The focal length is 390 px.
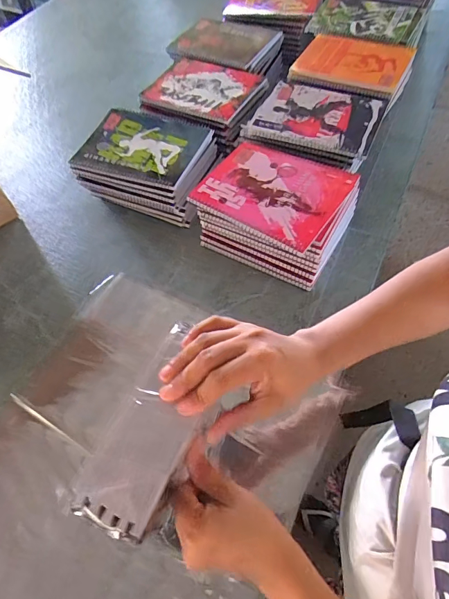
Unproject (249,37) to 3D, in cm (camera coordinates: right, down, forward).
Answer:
(5.4, -58.0, 85.5)

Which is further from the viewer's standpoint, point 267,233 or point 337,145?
point 337,145

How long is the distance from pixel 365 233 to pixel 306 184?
0.156m

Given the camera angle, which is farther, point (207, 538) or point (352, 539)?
point (352, 539)

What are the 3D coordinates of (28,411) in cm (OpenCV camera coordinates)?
(-26.2, 15.0, 51.8)

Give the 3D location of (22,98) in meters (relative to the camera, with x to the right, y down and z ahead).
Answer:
(-0.491, -0.488, 0.941)

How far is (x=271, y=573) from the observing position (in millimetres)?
291

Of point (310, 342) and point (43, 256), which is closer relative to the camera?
point (310, 342)

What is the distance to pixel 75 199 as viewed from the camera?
720 mm

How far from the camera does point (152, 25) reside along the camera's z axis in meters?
1.121

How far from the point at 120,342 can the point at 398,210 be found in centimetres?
53.6

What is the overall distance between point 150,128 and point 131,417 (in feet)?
1.753

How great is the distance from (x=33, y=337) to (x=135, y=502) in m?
0.389

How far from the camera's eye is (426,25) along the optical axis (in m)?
0.984

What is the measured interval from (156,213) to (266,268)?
0.215 m

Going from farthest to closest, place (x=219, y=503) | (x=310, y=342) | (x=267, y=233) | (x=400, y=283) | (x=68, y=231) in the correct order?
(x=68, y=231) > (x=267, y=233) > (x=400, y=283) > (x=310, y=342) > (x=219, y=503)

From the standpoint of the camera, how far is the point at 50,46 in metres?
1.047

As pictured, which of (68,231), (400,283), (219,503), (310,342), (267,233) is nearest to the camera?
(219,503)

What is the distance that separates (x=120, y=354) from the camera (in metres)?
0.549

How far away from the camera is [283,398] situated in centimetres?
30.1

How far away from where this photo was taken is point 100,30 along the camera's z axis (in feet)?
3.559

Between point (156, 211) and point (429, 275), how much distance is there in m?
0.439

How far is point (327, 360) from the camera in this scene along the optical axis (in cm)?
33.8
